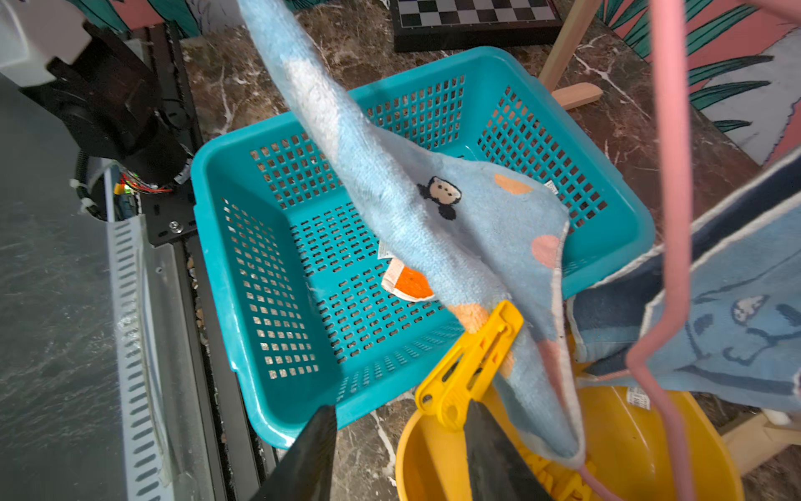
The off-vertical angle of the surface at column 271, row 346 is 13 deg.
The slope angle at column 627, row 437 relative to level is 2 deg.
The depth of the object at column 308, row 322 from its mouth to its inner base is 4 inches.
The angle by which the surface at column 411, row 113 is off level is 80 deg.
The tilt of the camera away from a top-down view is 24 deg.
